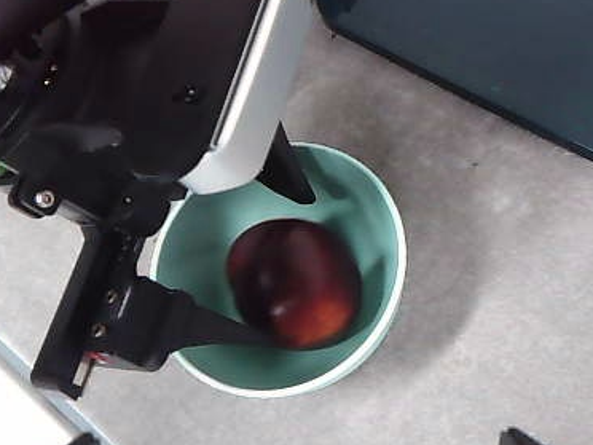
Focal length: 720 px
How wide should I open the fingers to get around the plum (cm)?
It measures about 5.8 cm.
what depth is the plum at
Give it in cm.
Estimated at 30.0 cm.
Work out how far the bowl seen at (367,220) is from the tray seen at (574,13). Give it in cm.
Roughly 15.6 cm in a straight line.
